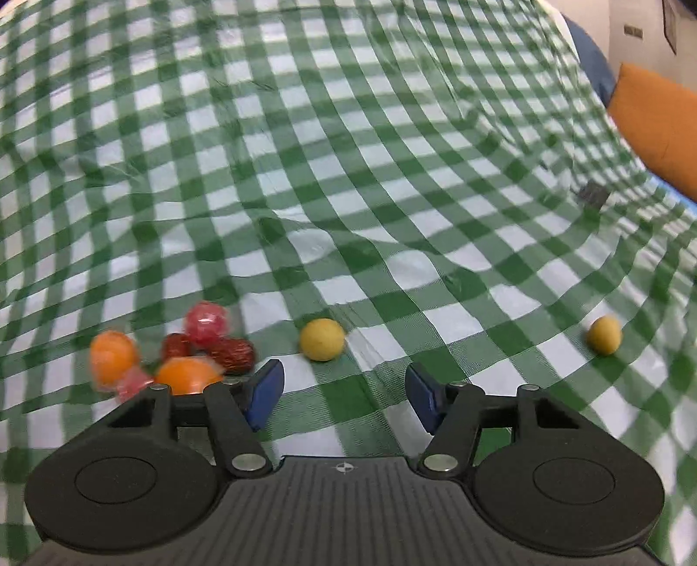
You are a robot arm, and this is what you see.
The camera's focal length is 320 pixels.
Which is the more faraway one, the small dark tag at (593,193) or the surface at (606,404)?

The small dark tag at (593,193).

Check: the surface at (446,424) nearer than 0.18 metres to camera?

Yes.

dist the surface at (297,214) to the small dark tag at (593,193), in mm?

About 437 millimetres.

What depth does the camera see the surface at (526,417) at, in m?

About 0.070 metres.

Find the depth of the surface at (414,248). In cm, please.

About 27.1 centimetres.

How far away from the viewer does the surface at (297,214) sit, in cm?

About 31.3 centimetres.

